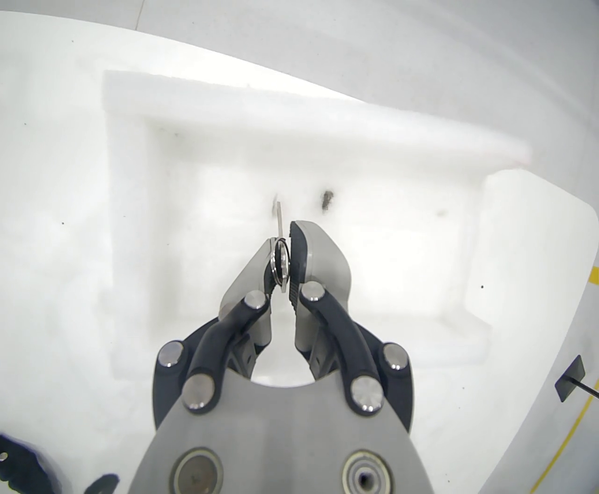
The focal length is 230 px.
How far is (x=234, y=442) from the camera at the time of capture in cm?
5.0

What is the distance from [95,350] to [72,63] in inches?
8.17

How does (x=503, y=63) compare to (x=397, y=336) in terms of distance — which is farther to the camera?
(x=503, y=63)

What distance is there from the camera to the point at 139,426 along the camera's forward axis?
0.18 meters

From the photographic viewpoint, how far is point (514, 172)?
194 mm

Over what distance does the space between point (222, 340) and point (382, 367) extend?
5.1 centimetres

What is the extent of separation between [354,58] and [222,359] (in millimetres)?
971

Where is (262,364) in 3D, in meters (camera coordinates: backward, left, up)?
(-0.189, 0.026, -0.110)

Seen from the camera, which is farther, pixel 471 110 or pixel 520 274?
pixel 471 110

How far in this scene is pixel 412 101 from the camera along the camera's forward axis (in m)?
0.80

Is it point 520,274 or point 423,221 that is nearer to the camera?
point 423,221

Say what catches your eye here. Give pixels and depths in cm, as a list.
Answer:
- small silver metal key (280, 219): 15.8 cm
- white foam tray (127, 211): 15.4 cm

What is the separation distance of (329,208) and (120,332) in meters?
0.19

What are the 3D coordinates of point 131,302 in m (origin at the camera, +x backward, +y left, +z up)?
(-0.165, 0.122, -0.050)

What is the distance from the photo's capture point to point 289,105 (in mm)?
125

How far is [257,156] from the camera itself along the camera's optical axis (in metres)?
0.14

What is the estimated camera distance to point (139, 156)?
5.89 inches

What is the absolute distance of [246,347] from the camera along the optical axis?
81 millimetres
